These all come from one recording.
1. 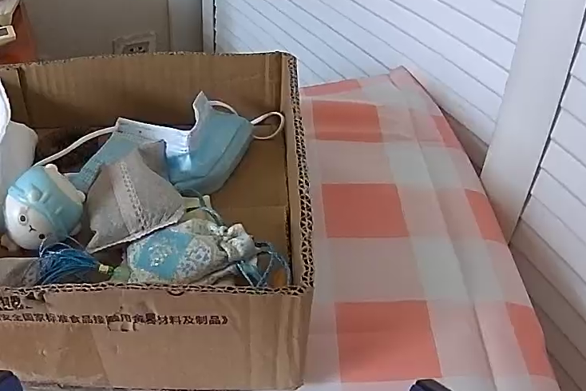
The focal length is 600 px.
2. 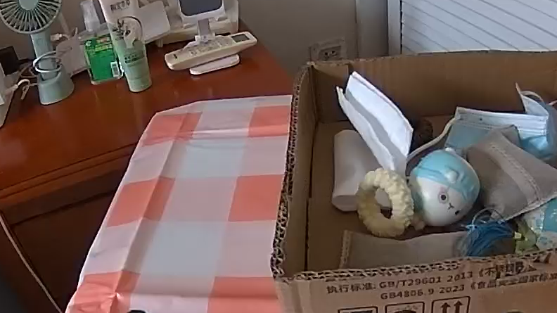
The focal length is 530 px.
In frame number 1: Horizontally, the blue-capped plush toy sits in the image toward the left.
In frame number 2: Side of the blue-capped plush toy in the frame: right.
